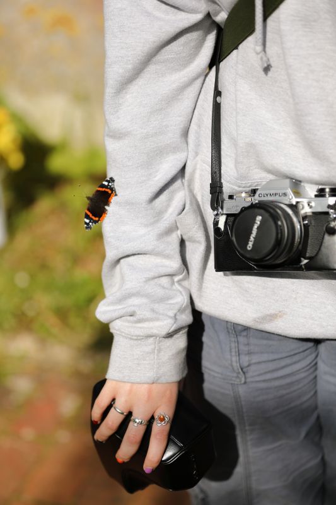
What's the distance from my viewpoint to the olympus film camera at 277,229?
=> Around 28.7 inches.
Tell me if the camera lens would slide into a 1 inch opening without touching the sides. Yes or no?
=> No.
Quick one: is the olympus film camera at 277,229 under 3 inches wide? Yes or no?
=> No.
